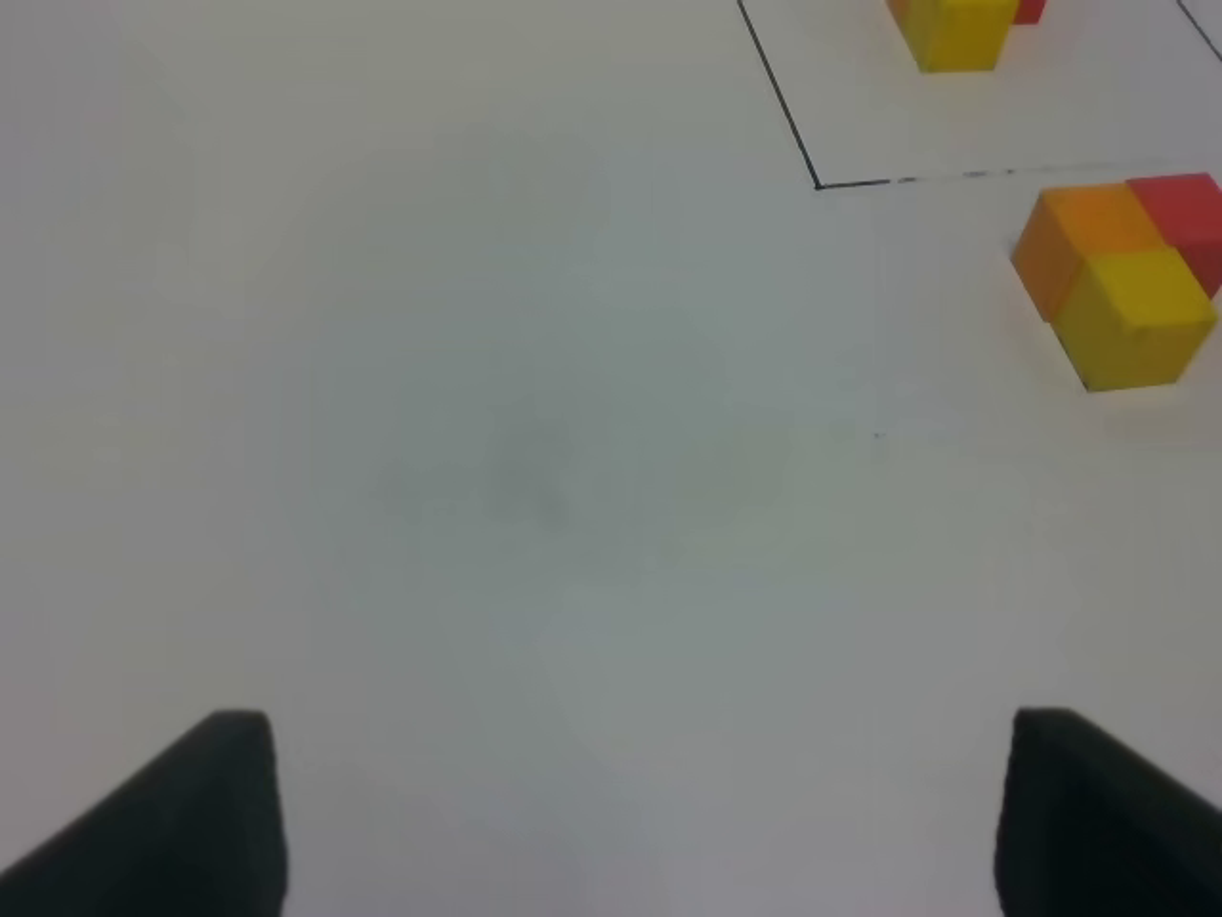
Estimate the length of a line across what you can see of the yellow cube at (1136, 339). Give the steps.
True size ≈ 5.2 cm
Edge pixels: (1126, 254), (1142, 387)
Size in the image = √((1142 - 1126)² + (387 - 254)²) = 134 px
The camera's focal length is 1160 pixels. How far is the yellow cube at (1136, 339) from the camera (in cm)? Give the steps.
Distance = focal length × true size / size in the image = 1160 × 5.2 / 134 = 45.0 cm
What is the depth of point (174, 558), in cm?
40.6
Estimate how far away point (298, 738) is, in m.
0.369
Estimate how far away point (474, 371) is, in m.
0.460
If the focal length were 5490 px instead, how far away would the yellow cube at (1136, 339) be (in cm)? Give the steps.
Distance = focal length × true size / size in the image = 5490 × 5.2 / 134 = 213.0 cm
